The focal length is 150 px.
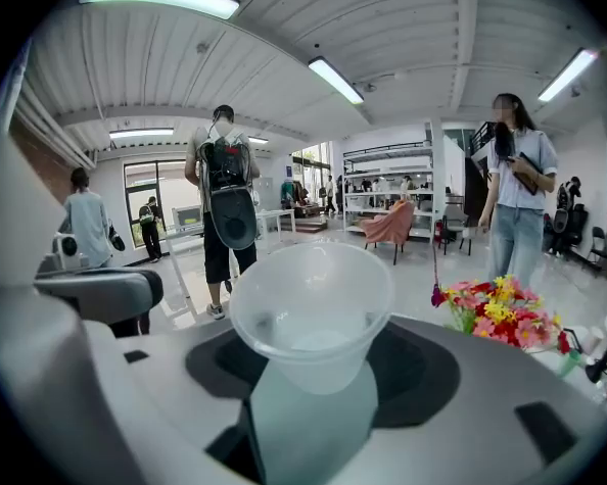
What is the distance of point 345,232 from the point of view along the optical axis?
13.530 feet

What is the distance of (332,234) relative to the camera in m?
4.016

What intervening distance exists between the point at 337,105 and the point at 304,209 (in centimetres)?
348.5

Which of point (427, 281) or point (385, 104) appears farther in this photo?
point (385, 104)

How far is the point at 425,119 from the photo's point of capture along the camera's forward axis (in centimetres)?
219.1

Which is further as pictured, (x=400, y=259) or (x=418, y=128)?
(x=418, y=128)

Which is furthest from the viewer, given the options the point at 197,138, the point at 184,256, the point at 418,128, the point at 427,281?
the point at 418,128

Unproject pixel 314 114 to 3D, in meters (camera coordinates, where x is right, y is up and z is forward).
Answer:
(0.185, 2.850, 2.846)

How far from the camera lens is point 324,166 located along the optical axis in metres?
5.731

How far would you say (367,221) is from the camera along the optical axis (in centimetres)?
210.5

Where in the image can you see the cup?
(312, 299)

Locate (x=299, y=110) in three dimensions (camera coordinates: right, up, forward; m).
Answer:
(-0.130, 2.756, 2.648)

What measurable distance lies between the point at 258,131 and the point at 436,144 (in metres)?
4.007

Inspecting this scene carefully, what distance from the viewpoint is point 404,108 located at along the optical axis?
7.503 feet

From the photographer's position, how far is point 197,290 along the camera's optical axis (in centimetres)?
191.8

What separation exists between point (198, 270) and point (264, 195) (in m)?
3.518

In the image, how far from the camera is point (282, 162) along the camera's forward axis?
555.0cm

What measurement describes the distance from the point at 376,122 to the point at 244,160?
3706 millimetres
